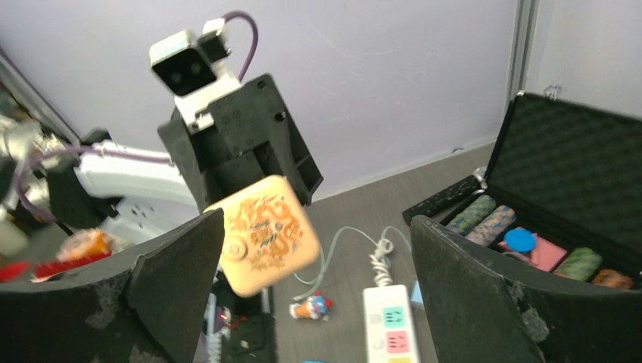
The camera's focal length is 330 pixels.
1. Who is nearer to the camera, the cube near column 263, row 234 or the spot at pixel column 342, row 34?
Out of the cube near column 263, row 234 and the spot at pixel column 342, row 34, closest to the camera is the cube near column 263, row 234.
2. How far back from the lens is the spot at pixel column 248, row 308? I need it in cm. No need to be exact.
Seen from the camera, the spot at pixel column 248, row 308 lies at a depth of 65 centimeters.
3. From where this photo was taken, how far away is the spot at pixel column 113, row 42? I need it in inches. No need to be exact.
The spot at pixel column 113, row 42 appears at a camera distance of 24 inches.
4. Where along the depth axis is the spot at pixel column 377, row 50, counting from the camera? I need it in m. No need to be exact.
The z-distance from the camera to the spot at pixel column 377, row 50 is 0.71 meters.
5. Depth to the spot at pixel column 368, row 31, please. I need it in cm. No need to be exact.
The estimated depth of the spot at pixel column 368, row 31 from the camera is 68 centimeters.
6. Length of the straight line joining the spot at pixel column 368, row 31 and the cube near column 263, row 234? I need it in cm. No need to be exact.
A straight line from the spot at pixel column 368, row 31 to the cube near column 263, row 234 would be 62 centimeters long.
